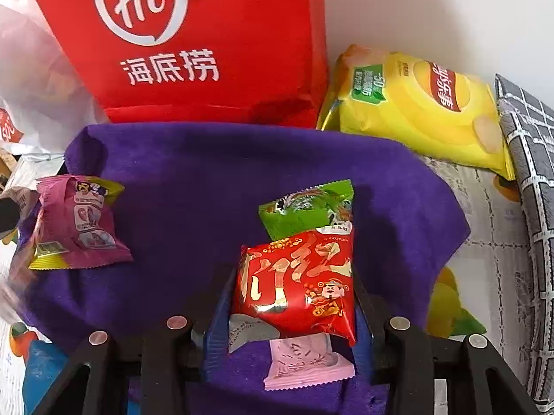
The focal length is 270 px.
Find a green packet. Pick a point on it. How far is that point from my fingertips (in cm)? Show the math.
Where the fingertips would meet: pixel (291, 277), depth ≈ 12.9 cm
Green packet: pixel (305, 206), depth ≈ 15.7 cm
Forward = object depth − fingertip depth = 15.7 − 12.9 = 2.8 cm
Right of the fingertips ≈ 0.9 cm
Down from the fingertips ≈ -3.4 cm
Straight-line distance = √(forward² + right² + down²) = √(2.8² + 0.9² + (-3.4)²) = 4.5 cm
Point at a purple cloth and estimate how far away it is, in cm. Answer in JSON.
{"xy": [213, 184], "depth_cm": 21.5}
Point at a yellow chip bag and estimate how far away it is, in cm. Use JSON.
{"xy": [420, 110], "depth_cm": 18.9}
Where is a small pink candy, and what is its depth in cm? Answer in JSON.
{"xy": [305, 361], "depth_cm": 12.2}
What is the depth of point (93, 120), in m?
0.247
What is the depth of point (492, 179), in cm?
19.6
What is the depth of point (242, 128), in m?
0.199
